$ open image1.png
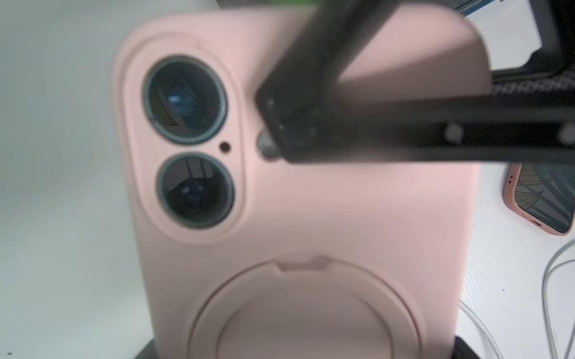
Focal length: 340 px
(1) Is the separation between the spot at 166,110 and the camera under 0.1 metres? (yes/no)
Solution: yes
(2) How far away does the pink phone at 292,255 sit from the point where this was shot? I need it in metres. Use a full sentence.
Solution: The distance from the camera to the pink phone at 292,255 is 0.076 metres.
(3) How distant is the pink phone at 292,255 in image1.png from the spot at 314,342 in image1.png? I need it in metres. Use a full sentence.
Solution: The estimated distance from the pink phone at 292,255 in image1.png to the spot at 314,342 in image1.png is 0.022 metres.
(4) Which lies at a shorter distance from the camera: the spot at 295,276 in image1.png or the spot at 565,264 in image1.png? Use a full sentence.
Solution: Looking at the spot at 295,276 in image1.png and the spot at 565,264 in image1.png, what sits nearer the lens is the spot at 295,276 in image1.png.
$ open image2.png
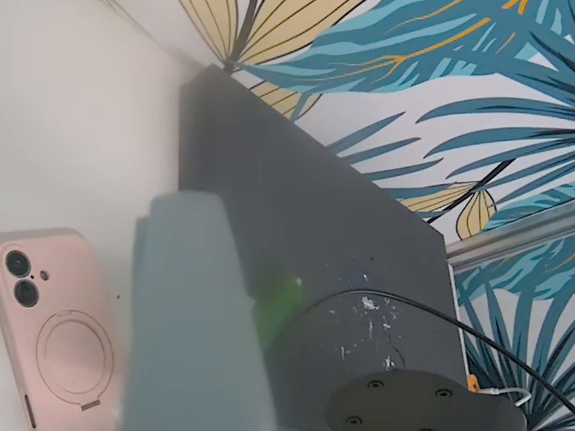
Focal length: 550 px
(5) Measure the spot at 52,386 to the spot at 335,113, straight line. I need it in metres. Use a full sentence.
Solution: The segment joining the spot at 52,386 and the spot at 335,113 has a length of 0.456 metres.
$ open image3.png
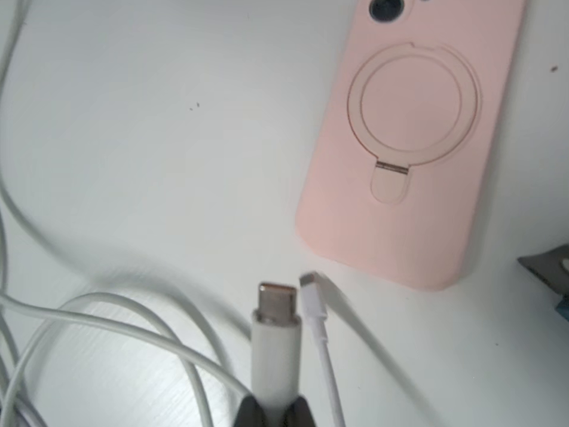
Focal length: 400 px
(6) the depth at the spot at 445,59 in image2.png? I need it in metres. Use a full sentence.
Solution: The camera is separated from the spot at 445,59 in image2.png by 0.622 metres.
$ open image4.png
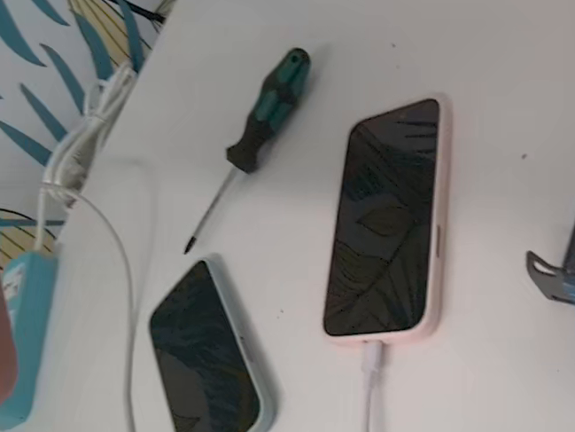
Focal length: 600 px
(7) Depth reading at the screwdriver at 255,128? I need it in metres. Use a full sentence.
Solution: The depth of the screwdriver at 255,128 is 0.473 metres.
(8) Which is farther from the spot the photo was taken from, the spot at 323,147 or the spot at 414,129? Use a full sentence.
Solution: Of the spot at 323,147 and the spot at 414,129, the more distant from the viewpoint is the spot at 323,147.
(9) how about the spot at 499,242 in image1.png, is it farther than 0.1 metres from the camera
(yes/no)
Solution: yes
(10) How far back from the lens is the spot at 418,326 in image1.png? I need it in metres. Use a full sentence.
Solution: The range from the camera to the spot at 418,326 in image1.png is 0.080 metres.
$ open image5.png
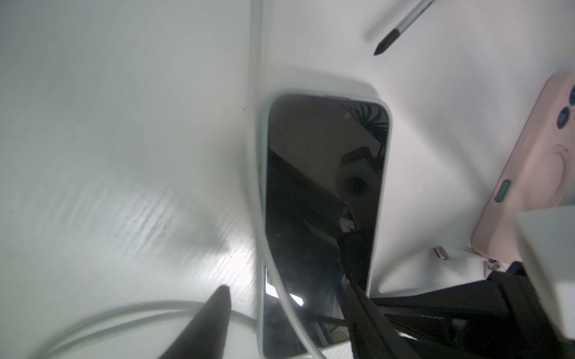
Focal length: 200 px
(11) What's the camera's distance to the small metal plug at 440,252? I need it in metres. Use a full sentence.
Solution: The estimated depth of the small metal plug at 440,252 from the camera is 0.163 metres.
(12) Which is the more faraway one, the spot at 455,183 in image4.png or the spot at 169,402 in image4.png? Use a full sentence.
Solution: Between the spot at 455,183 in image4.png and the spot at 169,402 in image4.png, the object deeper in the scene is the spot at 169,402 in image4.png.
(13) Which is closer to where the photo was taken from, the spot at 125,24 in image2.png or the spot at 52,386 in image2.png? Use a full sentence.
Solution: Of the spot at 125,24 in image2.png and the spot at 52,386 in image2.png, the lower depth value goes to the spot at 52,386 in image2.png.
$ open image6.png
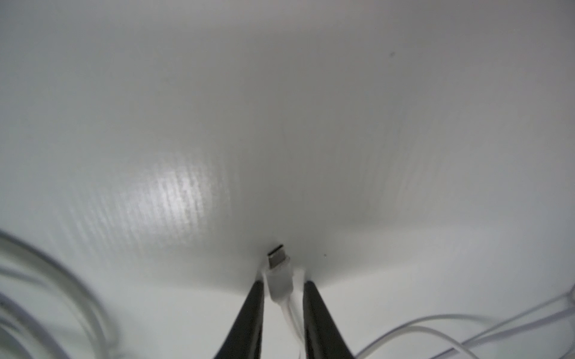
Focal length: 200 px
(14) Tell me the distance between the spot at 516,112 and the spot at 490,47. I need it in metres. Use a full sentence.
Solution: The actual distance between the spot at 516,112 and the spot at 490,47 is close to 0.027 metres.
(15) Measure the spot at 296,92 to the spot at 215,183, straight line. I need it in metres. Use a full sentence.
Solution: Measured point to point, the spot at 296,92 and the spot at 215,183 are 0.039 metres apart.
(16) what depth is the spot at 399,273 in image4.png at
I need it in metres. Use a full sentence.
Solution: The camera's distance to the spot at 399,273 in image4.png comes out to 0.342 metres.
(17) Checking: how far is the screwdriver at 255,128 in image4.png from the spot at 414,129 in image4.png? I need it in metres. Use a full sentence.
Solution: distance from the screwdriver at 255,128 in image4.png to the spot at 414,129 in image4.png is roughly 0.139 metres
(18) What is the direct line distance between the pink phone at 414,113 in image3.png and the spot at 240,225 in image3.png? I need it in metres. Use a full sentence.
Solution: The spot at 240,225 in image3.png lies at a distance from the pink phone at 414,113 in image3.png of about 0.100 metres.
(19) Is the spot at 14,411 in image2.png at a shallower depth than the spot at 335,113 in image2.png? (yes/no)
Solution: yes
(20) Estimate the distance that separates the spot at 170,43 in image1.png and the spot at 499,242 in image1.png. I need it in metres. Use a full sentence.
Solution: The Euclidean distance from the spot at 170,43 in image1.png to the spot at 499,242 in image1.png measures 0.307 metres.
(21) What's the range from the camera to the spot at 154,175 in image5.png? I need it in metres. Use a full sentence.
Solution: Along the camera's viewing axis, the spot at 154,175 in image5.png is 0.093 metres out.
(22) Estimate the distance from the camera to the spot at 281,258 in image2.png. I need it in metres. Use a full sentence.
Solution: The z-distance from the camera to the spot at 281,258 in image2.png is 0.476 metres.
